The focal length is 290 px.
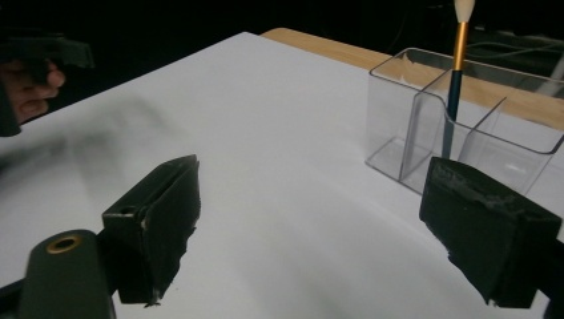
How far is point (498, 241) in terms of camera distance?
6.5 centimetres

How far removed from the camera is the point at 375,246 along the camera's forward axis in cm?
23.0

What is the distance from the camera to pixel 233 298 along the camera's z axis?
0.712ft

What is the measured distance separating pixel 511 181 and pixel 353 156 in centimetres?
14.3

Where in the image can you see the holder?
(466,120)

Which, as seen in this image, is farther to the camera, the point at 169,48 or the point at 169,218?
the point at 169,48

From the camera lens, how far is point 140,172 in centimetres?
34.0

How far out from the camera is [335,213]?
0.851 feet

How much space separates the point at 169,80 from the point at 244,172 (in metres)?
0.30

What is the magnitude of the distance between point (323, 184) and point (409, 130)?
0.311 ft

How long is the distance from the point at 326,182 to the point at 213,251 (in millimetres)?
124

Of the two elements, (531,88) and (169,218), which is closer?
(169,218)

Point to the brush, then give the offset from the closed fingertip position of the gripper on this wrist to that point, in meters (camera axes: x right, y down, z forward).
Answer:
[455,73], offset (0.127, -0.073, 0.112)

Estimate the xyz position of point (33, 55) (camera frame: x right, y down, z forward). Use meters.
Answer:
(-0.256, -0.108, 0.297)

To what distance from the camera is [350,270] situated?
219 millimetres

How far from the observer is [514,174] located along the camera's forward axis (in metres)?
0.18

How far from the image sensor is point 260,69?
493 millimetres

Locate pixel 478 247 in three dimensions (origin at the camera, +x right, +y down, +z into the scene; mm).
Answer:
(48, 22, 70)

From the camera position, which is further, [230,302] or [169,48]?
[169,48]
